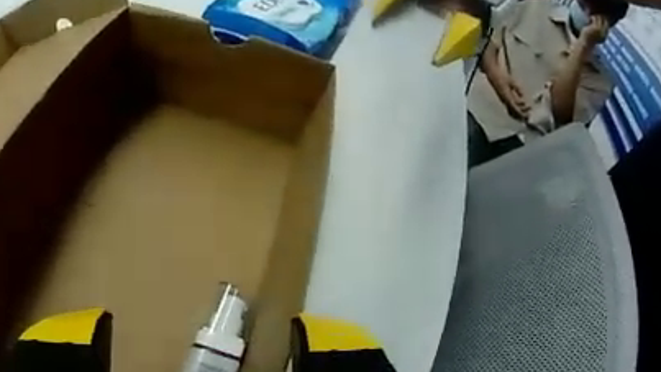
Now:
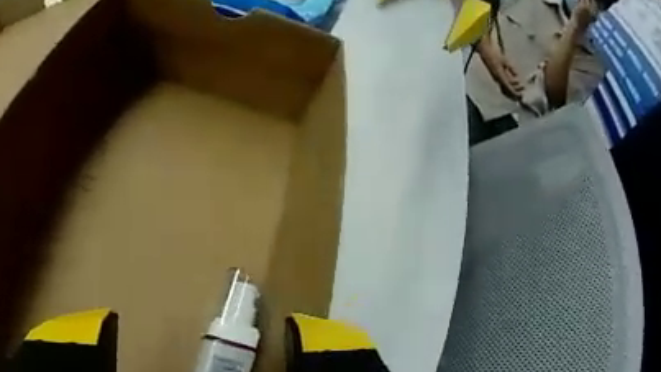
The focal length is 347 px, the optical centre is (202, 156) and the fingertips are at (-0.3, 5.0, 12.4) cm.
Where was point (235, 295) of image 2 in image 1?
[225, 308]
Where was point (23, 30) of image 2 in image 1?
[35, 53]
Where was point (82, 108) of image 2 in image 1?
[87, 129]
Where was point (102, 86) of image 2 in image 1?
[106, 108]
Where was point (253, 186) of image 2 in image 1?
[249, 205]
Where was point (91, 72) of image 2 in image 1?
[96, 95]
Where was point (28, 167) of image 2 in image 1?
[36, 184]
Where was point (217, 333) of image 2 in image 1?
[205, 342]
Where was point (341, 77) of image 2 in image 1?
[333, 102]
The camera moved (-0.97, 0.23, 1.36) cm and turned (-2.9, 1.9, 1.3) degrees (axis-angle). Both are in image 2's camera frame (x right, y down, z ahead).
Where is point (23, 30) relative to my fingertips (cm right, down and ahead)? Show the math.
Same point in image 1: (35, 53)
Lens distortion: too large to triangulate
Depth by eye ≈ 22.4 cm
Right of the camera ≈ -13.5 cm
Down from the camera ≈ -9.6 cm
Offset = (right, down, depth) − fingertips = (-13.5, -9.6, 22.4) − (-0.3, 5.0, 12.4) = (-13.2, -14.6, 10.0) cm
Between the fingers? no
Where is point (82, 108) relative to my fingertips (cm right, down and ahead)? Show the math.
Same point in image 1: (87, 129)
Lens distortion: small
With the camera's turn undone = (87, 129) rotated by (2.9, -1.9, -1.3) degrees = (73, 114)
Shift in x = 73 − 82 = -9 px, too small to triangulate
Depth by eye ≈ 21.0 cm
Right of the camera ≈ -7.6 cm
Down from the camera ≈ -3.0 cm
Offset = (right, down, depth) − fingertips = (-7.6, -3.0, 21.0) − (-0.3, 5.0, 12.4) = (-7.3, -8.0, 8.6) cm
Between the fingers? no
